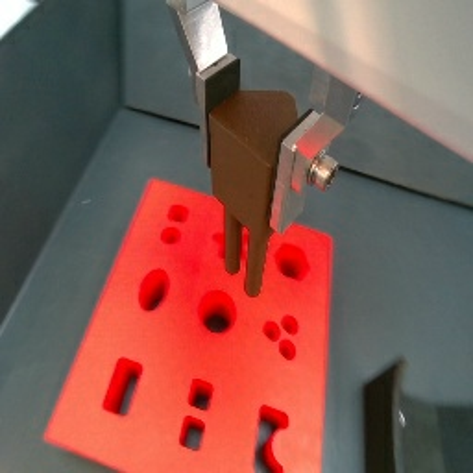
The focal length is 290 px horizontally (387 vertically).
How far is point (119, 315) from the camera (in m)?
0.286
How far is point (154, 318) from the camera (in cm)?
28.7
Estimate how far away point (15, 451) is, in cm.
27.3
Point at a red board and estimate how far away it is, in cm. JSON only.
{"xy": [176, 368], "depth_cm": 26.8}
